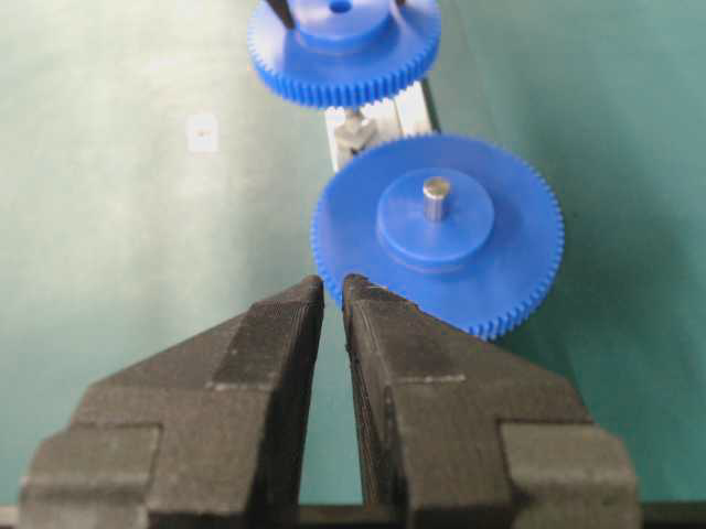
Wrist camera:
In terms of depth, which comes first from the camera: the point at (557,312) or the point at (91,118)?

the point at (557,312)

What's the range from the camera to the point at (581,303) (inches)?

14.7 inches

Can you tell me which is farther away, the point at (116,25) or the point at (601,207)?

the point at (116,25)

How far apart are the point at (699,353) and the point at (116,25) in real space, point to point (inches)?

17.3 inches

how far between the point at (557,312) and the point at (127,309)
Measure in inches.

9.1 inches

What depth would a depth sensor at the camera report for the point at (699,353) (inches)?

14.0 inches

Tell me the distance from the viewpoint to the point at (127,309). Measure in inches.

15.5 inches

